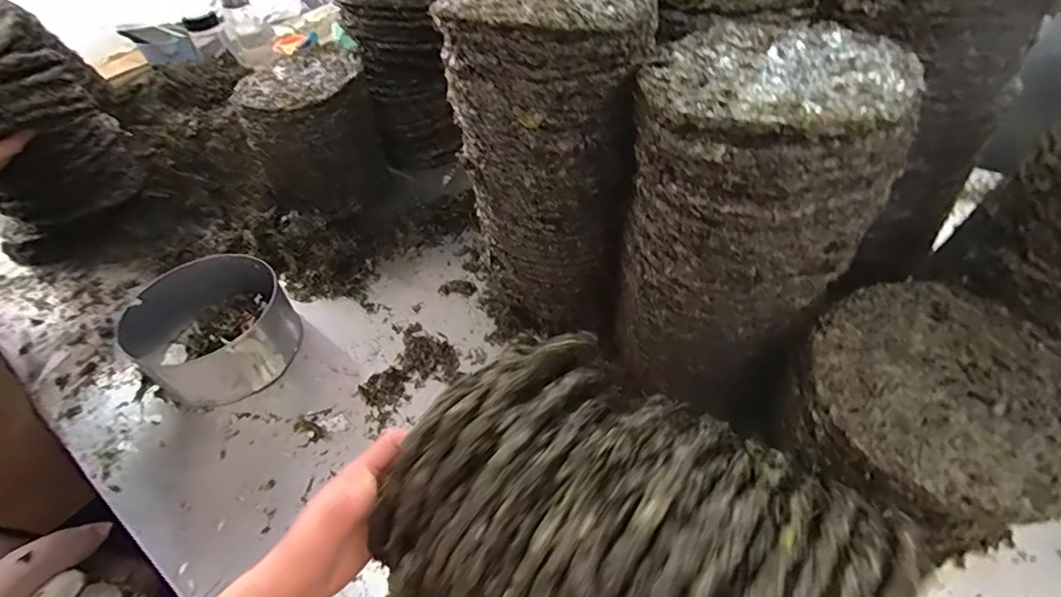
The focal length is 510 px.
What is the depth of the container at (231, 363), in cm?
67.7
